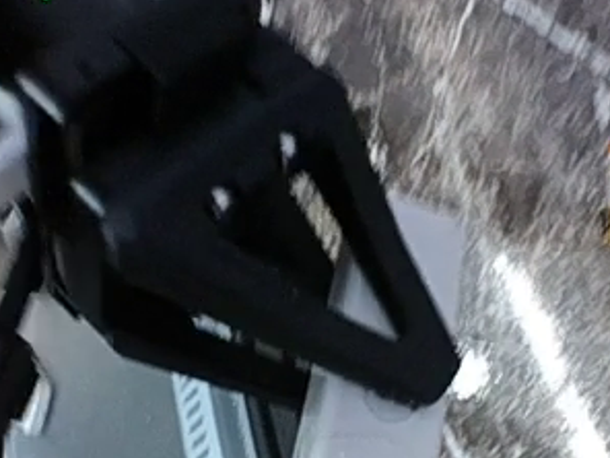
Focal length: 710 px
**Question:** Of the point at x=553, y=258 and the point at x=334, y=164, is the latter farther from the camera? Write 1 for yes and 0 for no.
**Answer:** 0

**Question:** Is the point at x=106, y=236 at a shallower depth than the point at x=514, y=13? Write 1 for yes and 0 for no.
**Answer:** 1

**Question:** Who is nearer to the camera, the point at x=458, y=27 or the point at x=281, y=386?
**Answer:** point at x=281, y=386

**Question:** Give me the depth of the point at x=336, y=194. (in centimetres) Leave out the unit.
**Answer:** 16.0

